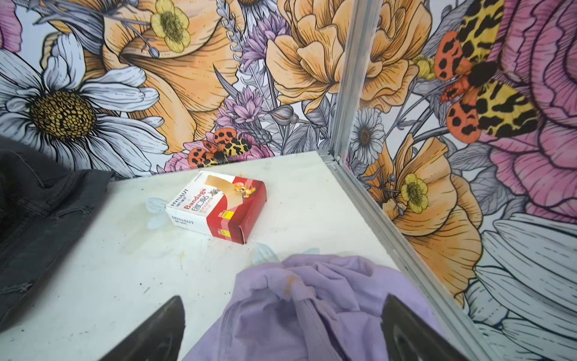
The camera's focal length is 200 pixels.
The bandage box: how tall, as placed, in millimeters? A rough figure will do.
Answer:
45
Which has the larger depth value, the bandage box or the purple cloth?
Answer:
bandage box
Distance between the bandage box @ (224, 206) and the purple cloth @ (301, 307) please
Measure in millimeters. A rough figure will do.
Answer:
201
